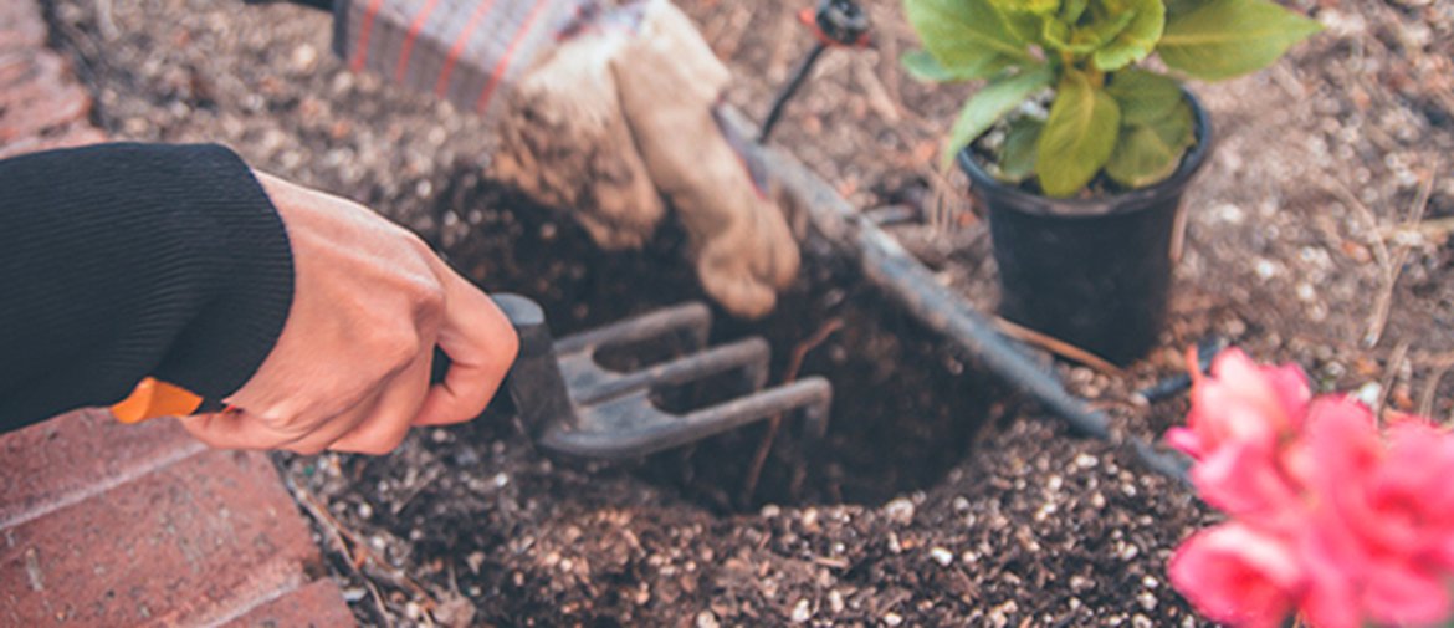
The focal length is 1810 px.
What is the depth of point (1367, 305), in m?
0.970
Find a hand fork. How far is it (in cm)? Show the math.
Pixel: (634, 396)
Edges: (436, 369), (832, 396)
Size in the image = √((832 − 436)² + (396 − 369)²) = 397 px
Real size ≈ 18.8 cm
Distance = focal length × real size ÷ size in the image = 1810 × 18.8 ÷ 397 = 85.7 cm
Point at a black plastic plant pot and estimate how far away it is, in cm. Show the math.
Pixel: (1089, 255)
Edges: (999, 277), (1179, 234)
Size in the image = √((1179 − 999)² + (277 − 234)²) = 185 px
Real size ≈ 9.2 cm
Distance = focal length × real size ÷ size in the image = 1810 × 9.2 ÷ 185 = 90.0 cm
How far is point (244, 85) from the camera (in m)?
1.122
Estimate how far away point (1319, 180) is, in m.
1.041
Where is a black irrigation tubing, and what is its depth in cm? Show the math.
Pixel: (941, 306)
Edges: (723, 118), (1189, 484)
Size in the image = √((1189 − 723)² + (484 − 118)²) = 593 px
Real size ≈ 31.6 cm
Distance = focal length × real size ÷ size in the image = 1810 × 31.6 ÷ 593 = 96.5 cm
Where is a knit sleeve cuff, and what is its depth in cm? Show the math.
Pixel: (236, 282)
Edges: (219, 398), (241, 161)
Size in the image = √((241 − 219)² + (398 − 161)²) = 238 px
Real size ≈ 8.3 cm
Distance = focal length × real size ÷ size in the image = 1810 × 8.3 ÷ 238 = 63.1 cm
